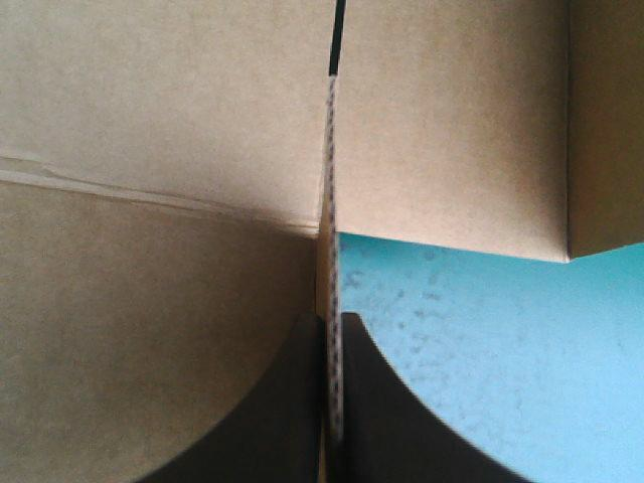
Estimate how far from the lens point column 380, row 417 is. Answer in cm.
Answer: The photo places point column 380, row 417 at a depth of 7.6 cm.
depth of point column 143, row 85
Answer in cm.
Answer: The distance from the camera to point column 143, row 85 comes out to 19.1 cm.
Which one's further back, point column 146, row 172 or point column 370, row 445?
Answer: Between point column 146, row 172 and point column 370, row 445, the one lying at greater depth is point column 146, row 172.
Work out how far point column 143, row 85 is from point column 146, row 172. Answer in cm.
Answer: Point column 146, row 172 lies at a distance from point column 143, row 85 of about 3.4 cm.
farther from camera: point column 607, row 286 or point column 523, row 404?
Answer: Of point column 607, row 286 and point column 523, row 404, the camera is farther from point column 607, row 286.
